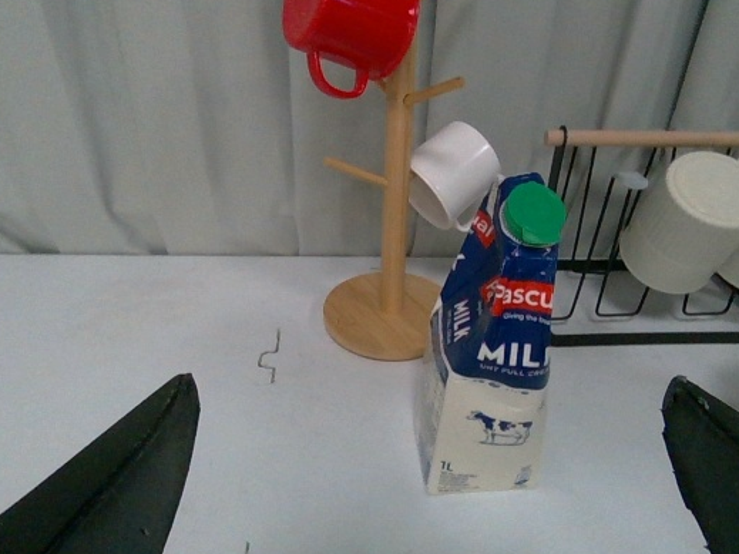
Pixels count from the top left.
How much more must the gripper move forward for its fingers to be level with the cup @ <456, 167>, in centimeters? 36.1 centimeters
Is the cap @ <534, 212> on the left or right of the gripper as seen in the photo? right
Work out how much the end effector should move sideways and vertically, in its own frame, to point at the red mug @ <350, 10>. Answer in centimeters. left 1.9 centimeters and up 2.9 centimeters
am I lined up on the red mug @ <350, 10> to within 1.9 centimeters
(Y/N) N
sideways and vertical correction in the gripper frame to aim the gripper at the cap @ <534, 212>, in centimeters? right 7.3 centimeters and down 5.1 centimeters
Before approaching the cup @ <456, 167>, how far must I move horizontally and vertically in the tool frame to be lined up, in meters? right 0.063 meters and down 0.096 meters
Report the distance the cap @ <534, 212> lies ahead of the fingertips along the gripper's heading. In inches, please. 7.0 inches
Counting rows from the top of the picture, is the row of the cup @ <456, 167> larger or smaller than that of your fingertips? smaller
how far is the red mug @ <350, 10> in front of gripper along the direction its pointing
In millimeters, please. 301 millimeters
